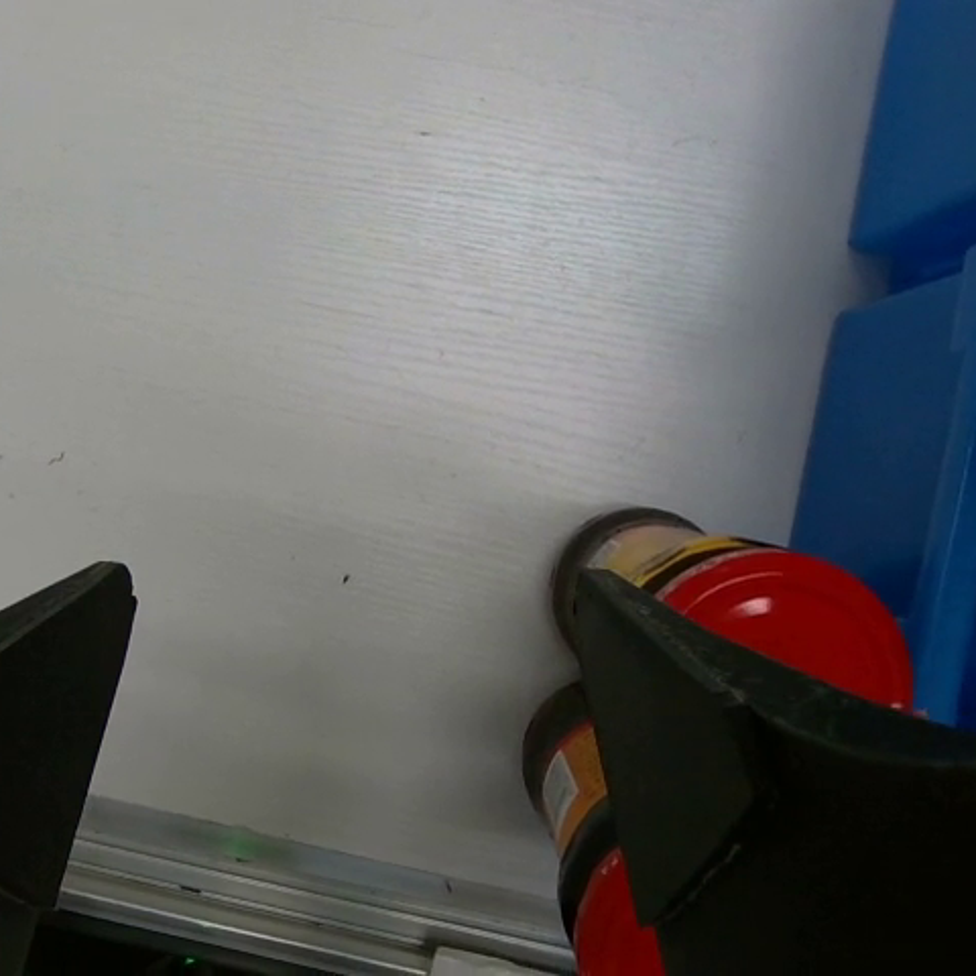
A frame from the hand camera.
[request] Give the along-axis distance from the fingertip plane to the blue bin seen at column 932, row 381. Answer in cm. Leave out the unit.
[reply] 9.0
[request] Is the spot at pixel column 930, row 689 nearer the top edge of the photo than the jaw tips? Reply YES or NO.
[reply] NO.
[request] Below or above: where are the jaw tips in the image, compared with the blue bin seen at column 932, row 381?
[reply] Below.
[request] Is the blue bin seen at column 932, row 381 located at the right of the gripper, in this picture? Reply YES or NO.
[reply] YES.
